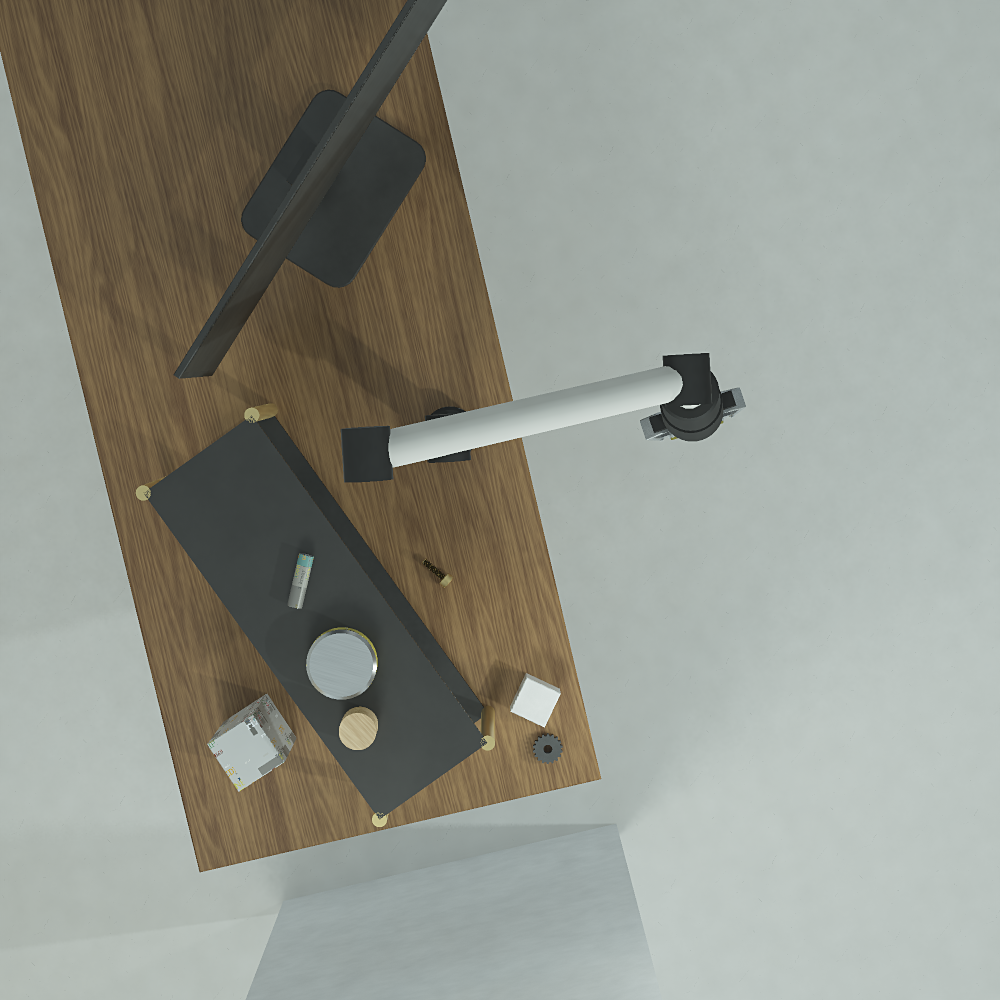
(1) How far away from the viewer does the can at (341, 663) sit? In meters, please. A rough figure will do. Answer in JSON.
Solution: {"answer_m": 3.1}
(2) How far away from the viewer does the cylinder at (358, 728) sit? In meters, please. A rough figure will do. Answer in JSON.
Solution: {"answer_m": 3.1}
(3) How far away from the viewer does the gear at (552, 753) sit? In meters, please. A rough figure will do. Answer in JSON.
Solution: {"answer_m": 3.5}
